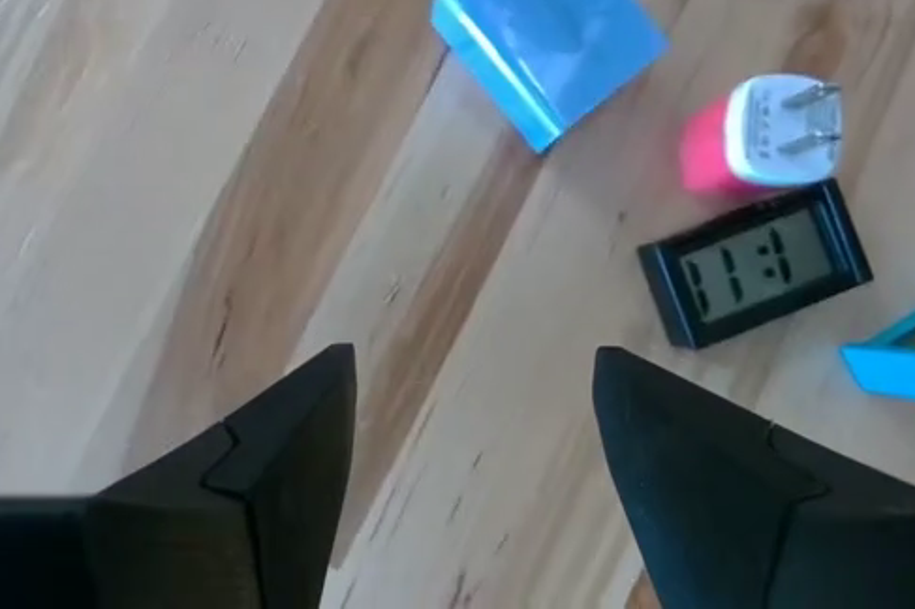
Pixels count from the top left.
Reading the image line by line, starting at the top like a page of text, which of the pink-and-white plug near column 765, row 134 or the small black clock near column 756, row 267 comes earlier? Return JSON.
=> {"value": "the pink-and-white plug"}
If you swept your eyes down from the top edge of the picture, which of the light blue plug block near column 545, row 31 or the pink-and-white plug near column 765, row 134 would you come to first? Return JSON.
=> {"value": "the light blue plug block"}
With the camera turned upside down around its lens axis, which side of the pink-and-white plug near column 765, row 134 would the light blue plug block near column 545, row 31 be on, left or right? Return JSON.
=> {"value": "right"}
Should I advise someone starting from the light blue plug block near column 545, row 31 to search to the right in the image for the small black clock near column 756, row 267? Return JSON.
=> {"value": "yes"}
